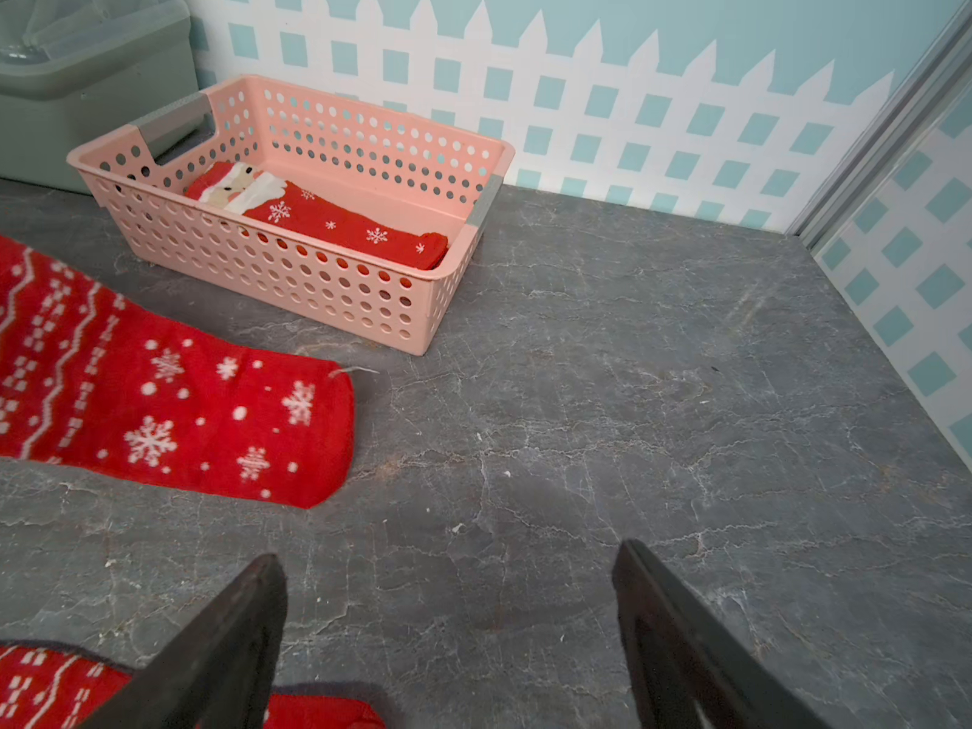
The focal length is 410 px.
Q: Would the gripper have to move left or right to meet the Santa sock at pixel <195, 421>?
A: With the gripper as reference, the Santa sock at pixel <195, 421> sits to the left.
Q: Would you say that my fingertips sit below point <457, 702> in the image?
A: No.
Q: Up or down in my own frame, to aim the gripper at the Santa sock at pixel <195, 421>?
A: In the tool frame, the vertical direction toward the Santa sock at pixel <195, 421> is down.
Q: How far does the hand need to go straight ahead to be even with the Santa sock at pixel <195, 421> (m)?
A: Along the gripper's pointing direction, the Santa sock at pixel <195, 421> lies ahead of the fingertips by 0.143 meters.
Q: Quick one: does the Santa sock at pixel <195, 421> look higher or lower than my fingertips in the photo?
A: In the photo, the Santa sock at pixel <195, 421> appears higher than the fingertips.
